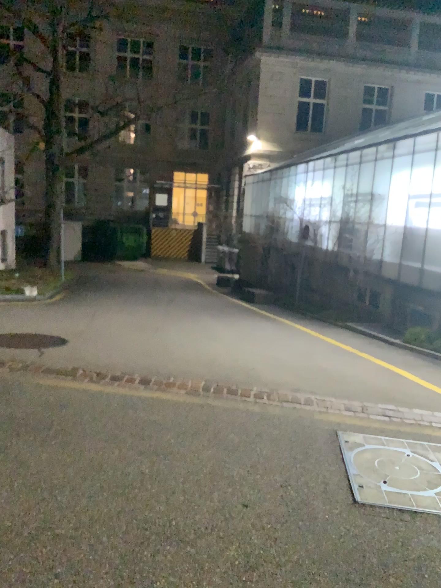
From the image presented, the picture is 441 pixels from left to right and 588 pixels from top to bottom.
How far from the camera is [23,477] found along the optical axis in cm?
303

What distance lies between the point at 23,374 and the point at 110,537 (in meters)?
2.68

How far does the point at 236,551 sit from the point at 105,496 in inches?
33.5

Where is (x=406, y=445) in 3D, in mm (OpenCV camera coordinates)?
(1508, 1275, 3975)

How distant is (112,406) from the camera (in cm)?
428

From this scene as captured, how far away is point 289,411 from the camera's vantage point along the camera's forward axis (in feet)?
14.9

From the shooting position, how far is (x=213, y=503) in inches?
117

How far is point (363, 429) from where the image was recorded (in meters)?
4.26

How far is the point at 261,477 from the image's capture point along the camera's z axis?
3.31 metres

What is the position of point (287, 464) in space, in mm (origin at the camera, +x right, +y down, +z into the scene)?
(483, 1262, 3525)

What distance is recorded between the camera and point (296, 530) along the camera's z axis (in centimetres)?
277

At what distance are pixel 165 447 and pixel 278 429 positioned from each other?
40.2 inches

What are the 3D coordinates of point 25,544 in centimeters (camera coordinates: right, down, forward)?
(-97, 129, 247)

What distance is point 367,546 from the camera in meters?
2.69

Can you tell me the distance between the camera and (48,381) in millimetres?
4703
